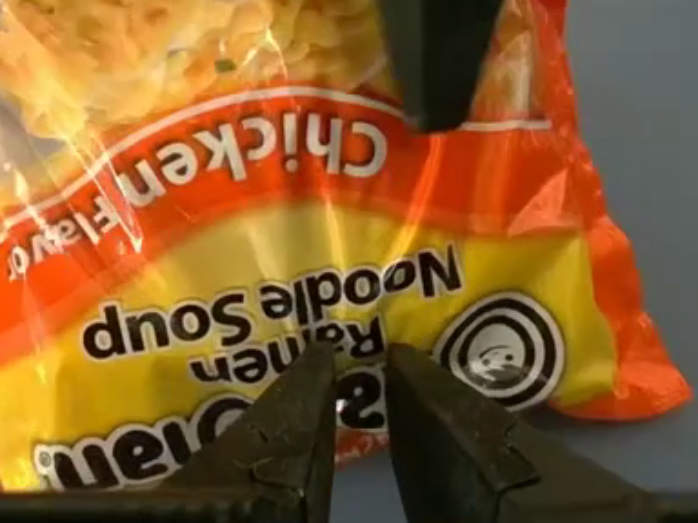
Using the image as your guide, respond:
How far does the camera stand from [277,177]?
90 millimetres

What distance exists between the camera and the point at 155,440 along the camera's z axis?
0.295 ft

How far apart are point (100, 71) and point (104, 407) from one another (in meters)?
0.052

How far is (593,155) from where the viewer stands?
154mm

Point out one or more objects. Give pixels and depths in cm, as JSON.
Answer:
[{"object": "orange chicken packet", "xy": [264, 207], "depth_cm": 9.0}]

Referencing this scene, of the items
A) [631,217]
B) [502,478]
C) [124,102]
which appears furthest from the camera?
[631,217]

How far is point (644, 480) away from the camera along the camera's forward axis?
0.118 metres

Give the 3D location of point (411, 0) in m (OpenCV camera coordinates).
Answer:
(0.008, -0.033, 0.074)

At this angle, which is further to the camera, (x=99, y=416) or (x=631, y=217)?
(x=631, y=217)

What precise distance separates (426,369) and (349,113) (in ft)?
0.136

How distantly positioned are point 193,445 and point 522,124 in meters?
0.073

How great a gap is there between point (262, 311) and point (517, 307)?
0.041 m

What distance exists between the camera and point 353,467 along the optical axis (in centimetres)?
11.8

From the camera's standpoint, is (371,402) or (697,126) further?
(697,126)

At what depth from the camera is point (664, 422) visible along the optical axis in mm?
122

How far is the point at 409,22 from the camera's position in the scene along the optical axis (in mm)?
76

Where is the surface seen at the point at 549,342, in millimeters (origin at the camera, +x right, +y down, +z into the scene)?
(33, 13, 99)

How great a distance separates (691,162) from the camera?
15.2 cm
